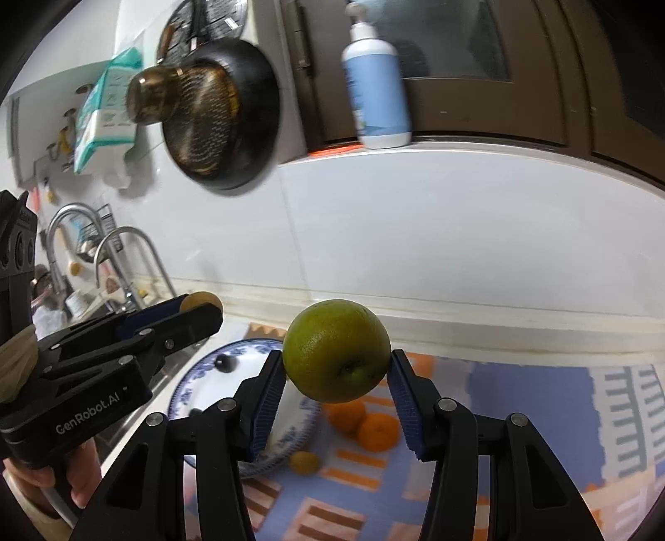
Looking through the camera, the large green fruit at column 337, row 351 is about 9 centimetres away.
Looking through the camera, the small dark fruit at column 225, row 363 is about 33 centimetres away.
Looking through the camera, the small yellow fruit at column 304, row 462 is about 20 centimetres away.
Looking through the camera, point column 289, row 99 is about 27 centimetres away.
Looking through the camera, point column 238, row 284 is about 44 centimetres away.
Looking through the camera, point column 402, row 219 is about 27 centimetres away.
